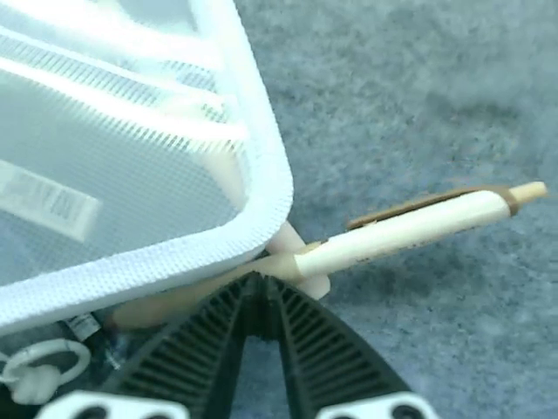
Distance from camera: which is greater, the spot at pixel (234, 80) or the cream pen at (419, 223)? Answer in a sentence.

The more distant is the spot at pixel (234, 80).

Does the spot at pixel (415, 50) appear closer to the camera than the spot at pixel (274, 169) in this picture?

nope

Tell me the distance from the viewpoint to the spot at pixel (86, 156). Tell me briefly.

Close to 14.8 centimeters.

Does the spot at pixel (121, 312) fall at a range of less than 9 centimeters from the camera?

nope

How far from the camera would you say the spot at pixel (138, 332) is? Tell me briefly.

13.2 centimeters or so.

